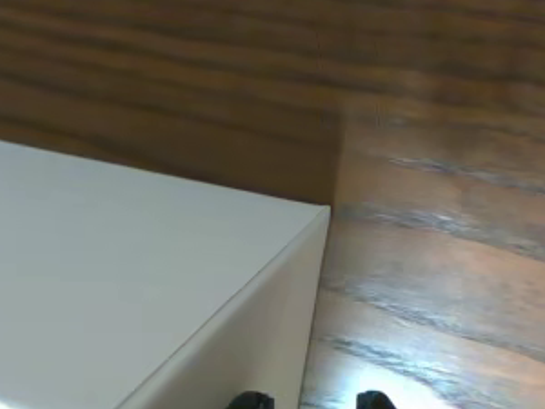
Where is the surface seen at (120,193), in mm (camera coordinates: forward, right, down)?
(143, -36, -2)

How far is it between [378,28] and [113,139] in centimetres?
7.6

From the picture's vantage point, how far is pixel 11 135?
172mm

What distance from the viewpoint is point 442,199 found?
0.461ft

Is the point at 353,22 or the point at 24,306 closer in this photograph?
the point at 24,306

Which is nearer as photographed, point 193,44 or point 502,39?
point 502,39

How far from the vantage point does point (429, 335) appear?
0.484 feet

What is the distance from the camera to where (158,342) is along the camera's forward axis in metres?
0.09

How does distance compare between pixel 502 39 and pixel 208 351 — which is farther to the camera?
pixel 502 39

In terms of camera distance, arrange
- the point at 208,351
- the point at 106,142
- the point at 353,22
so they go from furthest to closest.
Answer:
the point at 106,142
the point at 353,22
the point at 208,351

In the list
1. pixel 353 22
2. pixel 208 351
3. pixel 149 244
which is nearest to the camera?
pixel 208 351

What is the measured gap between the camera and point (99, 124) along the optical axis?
0.16 meters

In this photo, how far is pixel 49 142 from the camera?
6.64 inches

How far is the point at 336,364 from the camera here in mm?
156

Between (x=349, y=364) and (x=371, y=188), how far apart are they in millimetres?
48

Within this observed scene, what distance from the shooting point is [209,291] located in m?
0.10

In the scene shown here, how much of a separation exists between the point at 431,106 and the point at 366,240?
0.04 m

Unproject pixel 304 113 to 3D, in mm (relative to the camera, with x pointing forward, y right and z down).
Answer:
(146, 8, -22)

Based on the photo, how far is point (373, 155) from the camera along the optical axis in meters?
0.14

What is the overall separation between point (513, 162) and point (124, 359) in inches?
3.83

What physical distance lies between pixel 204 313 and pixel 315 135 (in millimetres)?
64

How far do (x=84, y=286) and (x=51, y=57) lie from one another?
0.09 m

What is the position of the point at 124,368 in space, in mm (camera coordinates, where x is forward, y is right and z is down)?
(82, -20, 23)
